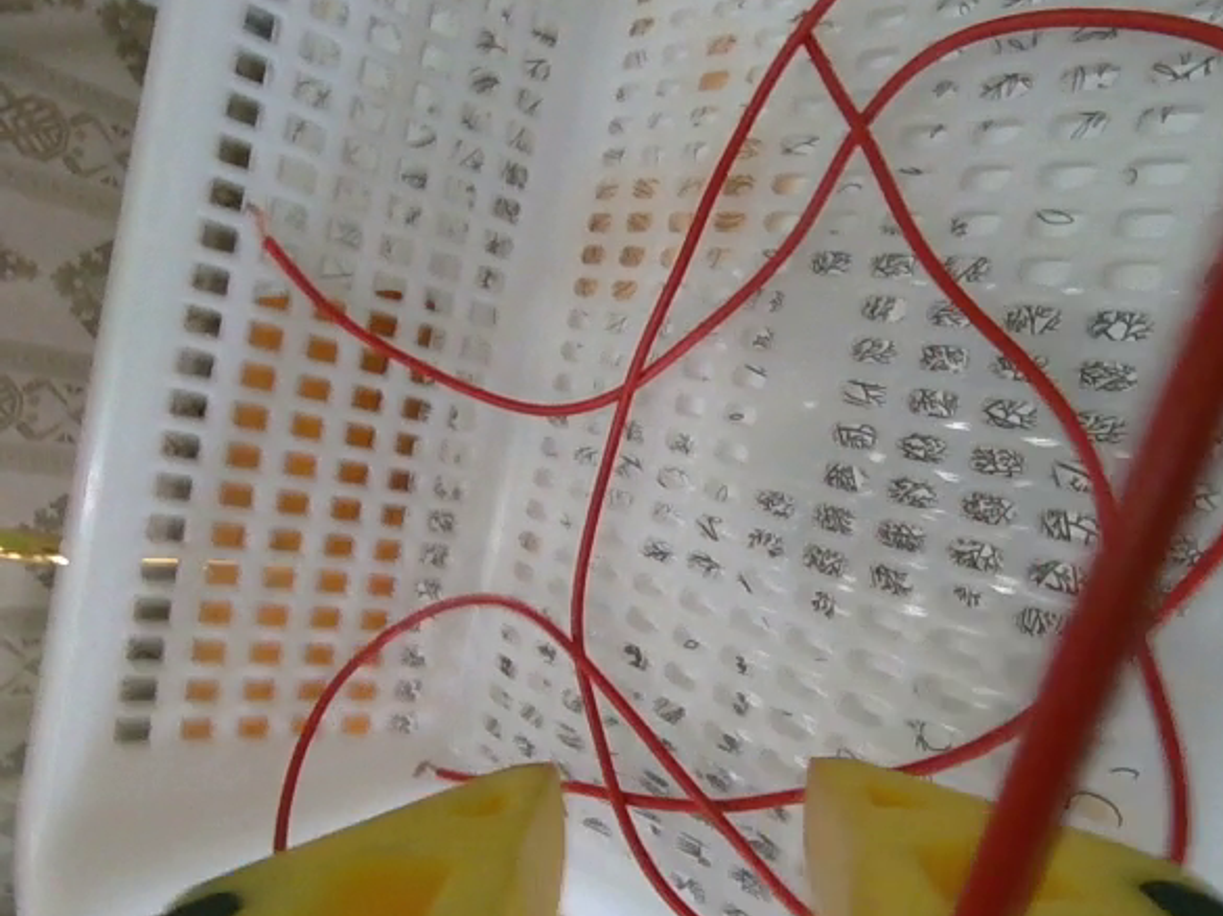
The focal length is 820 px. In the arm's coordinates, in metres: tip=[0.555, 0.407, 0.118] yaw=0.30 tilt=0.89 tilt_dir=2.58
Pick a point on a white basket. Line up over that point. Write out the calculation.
White basket: at (486, 155)
Going straight down, the gripper lands at: (959, 733)
Offset right in the image: about -0.105 m
Offset up in the image: about 0.153 m
Image right, in the arm's axes = (cos(yaw), sin(yaw)) = (cos(0.30), sin(0.30)) = (0.955, 0.296)
Image up, in the arm's axes = (-sin(yaw), cos(yaw)) = (-0.296, 0.955)
Move = offset right * image right + offset up * image up = -0.105 * (0.955, 0.296) + 0.153 * (-0.296, 0.955) = (-0.146, 0.115) m
New position = tip + move = (0.555, 0.407) + (-0.146, 0.115) = (0.409, 0.522) m
Length of the move = sqrt((-0.146)^2 + 0.115^2) = 0.186 m
Lined up to begin with (within 0.02 m)? 0.186 >= 0.02, so no
